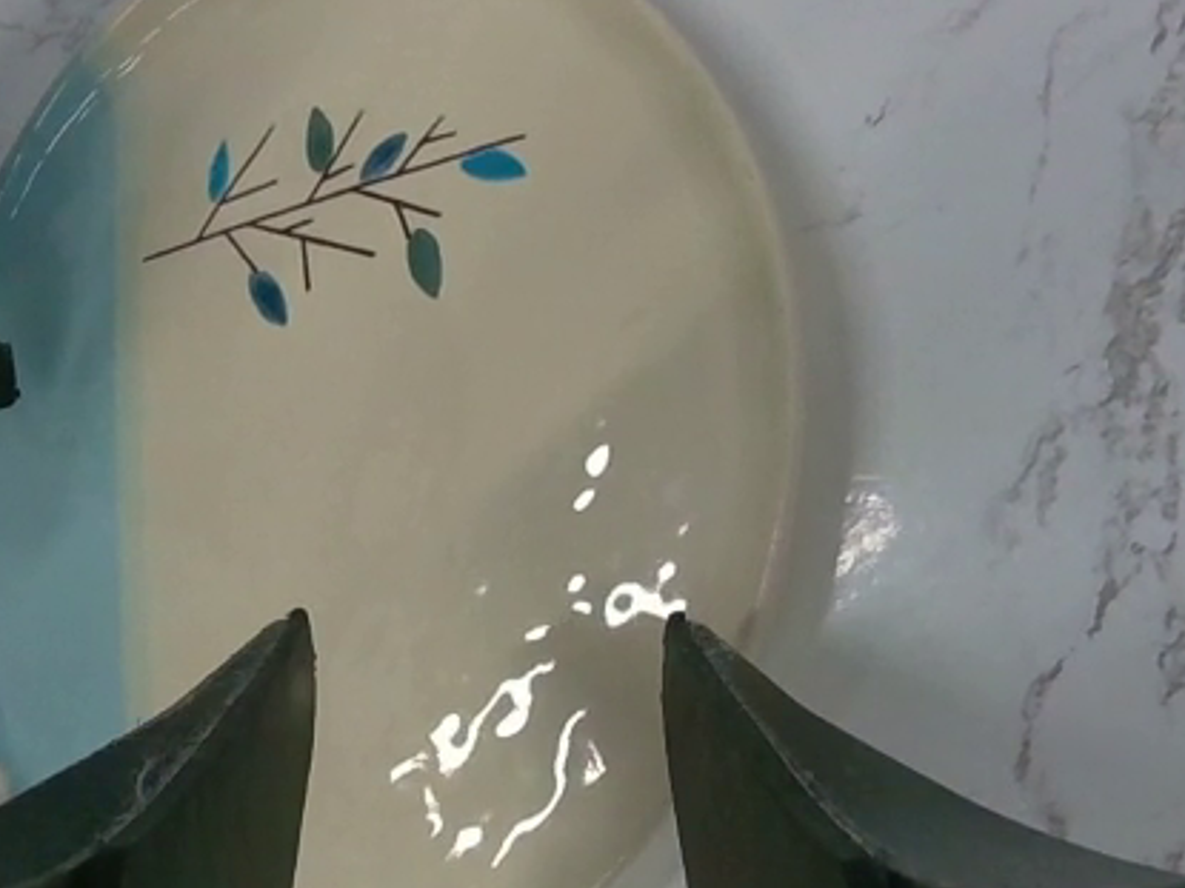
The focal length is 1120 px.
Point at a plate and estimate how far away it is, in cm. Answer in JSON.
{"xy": [378, 261], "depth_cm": 21.3}
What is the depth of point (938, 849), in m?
0.075
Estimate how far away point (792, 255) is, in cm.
17.6
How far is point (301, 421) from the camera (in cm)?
22.1
